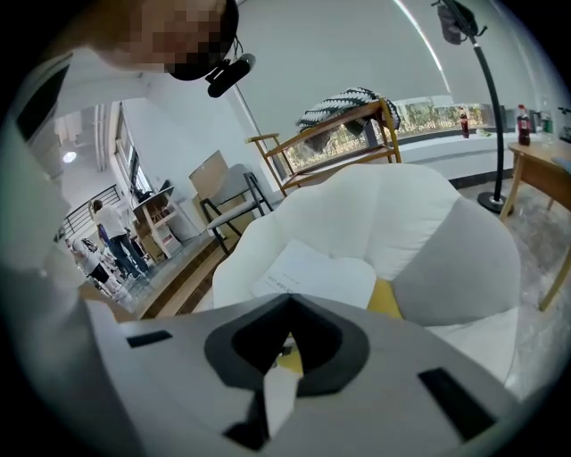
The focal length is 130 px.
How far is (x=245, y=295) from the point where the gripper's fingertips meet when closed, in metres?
0.43

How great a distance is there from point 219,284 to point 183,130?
1.88 meters

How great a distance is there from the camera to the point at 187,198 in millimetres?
1801

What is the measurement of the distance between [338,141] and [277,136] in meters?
0.64

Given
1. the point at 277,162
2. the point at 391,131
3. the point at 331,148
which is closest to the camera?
the point at 391,131

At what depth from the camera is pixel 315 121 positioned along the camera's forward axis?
1.732ft

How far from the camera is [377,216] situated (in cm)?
42.1

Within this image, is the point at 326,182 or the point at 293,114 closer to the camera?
the point at 326,182

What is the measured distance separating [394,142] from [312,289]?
75.5 centimetres

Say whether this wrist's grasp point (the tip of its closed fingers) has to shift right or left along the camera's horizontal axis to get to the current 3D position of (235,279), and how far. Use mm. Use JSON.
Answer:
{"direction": "left", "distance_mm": 208}

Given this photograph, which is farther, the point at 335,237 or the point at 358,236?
the point at 335,237

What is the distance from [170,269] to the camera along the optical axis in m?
1.29

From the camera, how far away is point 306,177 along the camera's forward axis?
0.76 meters

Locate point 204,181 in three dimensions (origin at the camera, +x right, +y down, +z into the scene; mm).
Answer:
(-1035, -583, 1443)

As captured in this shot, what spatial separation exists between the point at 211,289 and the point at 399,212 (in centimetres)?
140.4

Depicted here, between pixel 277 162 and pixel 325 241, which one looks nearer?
pixel 325 241

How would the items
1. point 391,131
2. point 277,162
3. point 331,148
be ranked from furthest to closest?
point 277,162, point 331,148, point 391,131

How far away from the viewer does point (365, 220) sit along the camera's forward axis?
17.90 inches

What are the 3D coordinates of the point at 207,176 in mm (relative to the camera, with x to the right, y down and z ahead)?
(-967, -626, 1391)

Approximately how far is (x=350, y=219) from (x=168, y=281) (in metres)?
1.67

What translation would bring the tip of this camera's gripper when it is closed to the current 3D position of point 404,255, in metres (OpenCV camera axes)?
(0.355, 0.027, 0.224)

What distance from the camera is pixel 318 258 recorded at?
1.730 ft

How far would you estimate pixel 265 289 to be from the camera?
467 millimetres

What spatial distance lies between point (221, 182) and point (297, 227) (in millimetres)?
1070

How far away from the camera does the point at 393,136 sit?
46.6cm

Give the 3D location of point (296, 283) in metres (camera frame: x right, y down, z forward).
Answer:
(0.027, 0.198, 0.474)

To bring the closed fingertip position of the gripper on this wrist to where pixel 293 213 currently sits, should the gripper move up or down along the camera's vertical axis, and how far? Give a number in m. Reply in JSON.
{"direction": "up", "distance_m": 0.125}
